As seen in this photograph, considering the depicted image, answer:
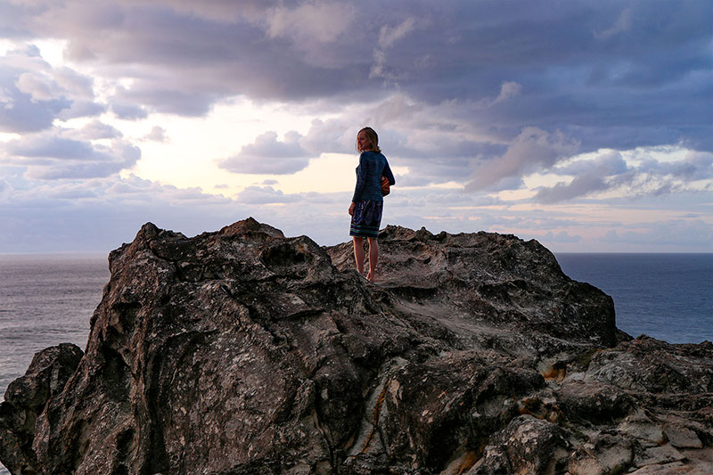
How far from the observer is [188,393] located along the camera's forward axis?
9.06 meters

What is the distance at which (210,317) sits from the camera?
974 cm

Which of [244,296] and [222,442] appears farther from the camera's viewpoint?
[244,296]

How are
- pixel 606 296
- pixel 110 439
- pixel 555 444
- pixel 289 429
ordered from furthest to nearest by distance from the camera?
pixel 606 296 → pixel 110 439 → pixel 289 429 → pixel 555 444

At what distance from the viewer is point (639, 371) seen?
9797 mm

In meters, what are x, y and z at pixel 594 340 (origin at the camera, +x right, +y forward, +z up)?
(5.63, 13.52, -2.45)

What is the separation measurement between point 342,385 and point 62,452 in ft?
18.7

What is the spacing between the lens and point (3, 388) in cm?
4900

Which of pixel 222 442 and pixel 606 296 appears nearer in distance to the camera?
pixel 222 442

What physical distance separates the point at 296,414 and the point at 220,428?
126 cm

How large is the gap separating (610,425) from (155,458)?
676 cm

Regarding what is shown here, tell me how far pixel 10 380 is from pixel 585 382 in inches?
2293

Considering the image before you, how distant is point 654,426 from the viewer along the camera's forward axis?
7.17 meters

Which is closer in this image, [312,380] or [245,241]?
[312,380]

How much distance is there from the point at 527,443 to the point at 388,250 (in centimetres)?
1042

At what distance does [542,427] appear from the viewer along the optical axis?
22.9ft

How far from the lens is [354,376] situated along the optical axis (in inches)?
341

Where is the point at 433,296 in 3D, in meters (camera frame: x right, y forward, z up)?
(1.84, 13.62, -1.40)

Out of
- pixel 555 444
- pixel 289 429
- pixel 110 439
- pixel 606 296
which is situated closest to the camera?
pixel 555 444

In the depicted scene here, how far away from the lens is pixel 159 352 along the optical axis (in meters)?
9.37

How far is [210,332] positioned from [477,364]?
4.37 meters

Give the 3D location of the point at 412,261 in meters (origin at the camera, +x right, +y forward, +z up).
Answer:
(1.56, 15.93, -0.67)

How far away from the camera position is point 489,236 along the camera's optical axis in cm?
1795
